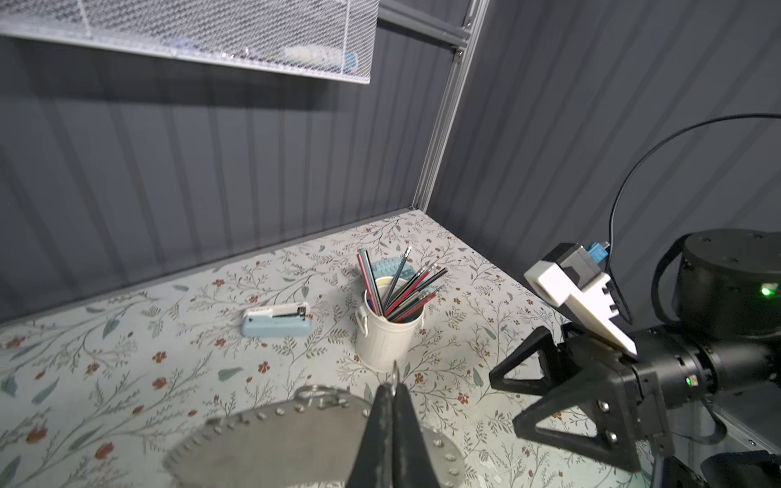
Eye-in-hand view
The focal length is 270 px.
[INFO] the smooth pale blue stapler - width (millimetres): 50
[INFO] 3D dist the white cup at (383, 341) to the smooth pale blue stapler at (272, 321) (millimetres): 186
